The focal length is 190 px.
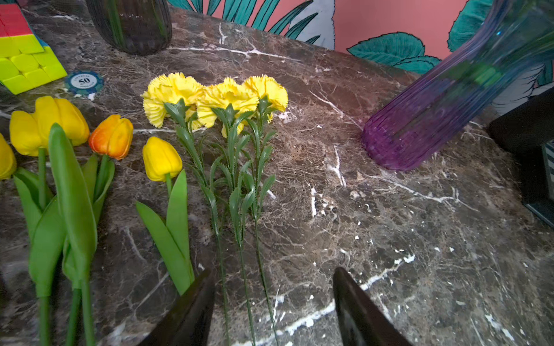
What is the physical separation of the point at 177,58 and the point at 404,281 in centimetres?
44.9

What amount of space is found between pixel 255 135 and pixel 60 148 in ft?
0.58

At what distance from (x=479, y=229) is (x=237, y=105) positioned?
0.43m

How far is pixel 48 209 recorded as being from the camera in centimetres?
16.0

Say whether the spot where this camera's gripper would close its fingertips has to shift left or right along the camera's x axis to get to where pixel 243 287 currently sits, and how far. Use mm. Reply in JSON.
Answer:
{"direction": "left", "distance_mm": 28}

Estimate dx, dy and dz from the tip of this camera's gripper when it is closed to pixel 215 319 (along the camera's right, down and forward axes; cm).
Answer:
(-5.1, 7.7, 7.8)

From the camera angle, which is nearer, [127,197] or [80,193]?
[80,193]

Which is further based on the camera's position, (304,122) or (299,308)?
(304,122)

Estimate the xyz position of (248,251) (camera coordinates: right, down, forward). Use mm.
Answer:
(-26, 85, 209)

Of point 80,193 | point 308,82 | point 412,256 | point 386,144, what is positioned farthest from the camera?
point 308,82

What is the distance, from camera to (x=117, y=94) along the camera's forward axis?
25.7 centimetres

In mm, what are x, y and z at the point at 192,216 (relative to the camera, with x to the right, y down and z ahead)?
(-86, 50, 210)

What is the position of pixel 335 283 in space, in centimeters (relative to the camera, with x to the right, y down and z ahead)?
(3.1, 5.3, 9.4)

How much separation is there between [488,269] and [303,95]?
386 millimetres

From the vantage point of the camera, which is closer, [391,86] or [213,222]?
[213,222]

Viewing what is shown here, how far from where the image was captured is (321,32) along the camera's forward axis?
49.4 cm

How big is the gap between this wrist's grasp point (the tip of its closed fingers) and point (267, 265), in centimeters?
12.2

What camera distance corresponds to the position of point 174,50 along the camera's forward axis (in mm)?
330

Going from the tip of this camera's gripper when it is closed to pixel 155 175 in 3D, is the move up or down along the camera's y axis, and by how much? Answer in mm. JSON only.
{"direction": "up", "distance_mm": 43}

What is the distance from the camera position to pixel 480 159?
434 mm

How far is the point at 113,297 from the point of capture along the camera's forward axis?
0.16 m

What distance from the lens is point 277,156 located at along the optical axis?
0.924 feet

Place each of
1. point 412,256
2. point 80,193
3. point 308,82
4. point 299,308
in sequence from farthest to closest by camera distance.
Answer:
point 308,82, point 412,256, point 299,308, point 80,193

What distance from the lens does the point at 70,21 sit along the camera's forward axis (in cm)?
29.6

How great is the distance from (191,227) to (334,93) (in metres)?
0.35

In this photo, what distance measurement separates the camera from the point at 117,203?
19.5 centimetres

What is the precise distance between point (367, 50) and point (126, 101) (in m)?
0.59
